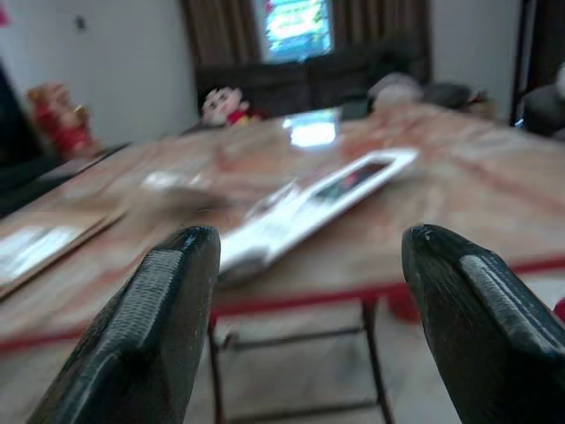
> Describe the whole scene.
A table with a brownish, marbled-looking top and a red edge fills the middle of the view, with a long white object and other blurry items lying on it. Behind it are a dark sofa, curtains beside a bright window, and a couple of reddish figures that look like toys or dolls. Two dark gripper fingers reach in from the bottom, and most of the scene is out of focus.
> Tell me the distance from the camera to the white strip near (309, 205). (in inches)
Roughly 13.3 inches.
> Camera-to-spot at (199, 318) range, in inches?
Roughly 3.1 inches.
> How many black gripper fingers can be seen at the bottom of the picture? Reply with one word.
Two
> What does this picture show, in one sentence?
It shows a gripper's view of a red-edged table with a long white object on it, in a blurry room with a dark sofa and a window.
